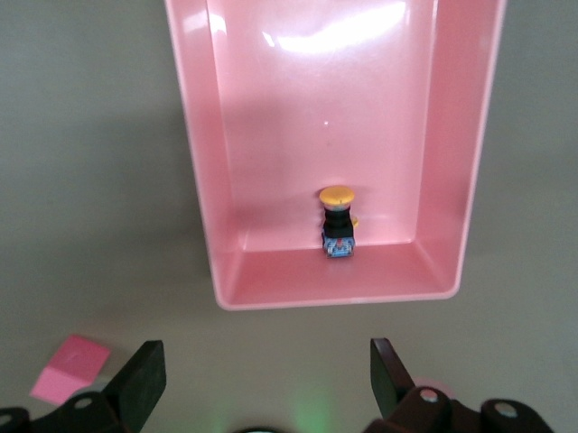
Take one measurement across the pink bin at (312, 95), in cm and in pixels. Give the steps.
Physical size ≈ 24.3 cm
Edge pixels: (192, 154), (479, 154)
Apparent size = 479 − 192 = 287 px
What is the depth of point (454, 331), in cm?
50.4
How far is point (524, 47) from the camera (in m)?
0.347
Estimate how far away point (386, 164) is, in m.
0.396
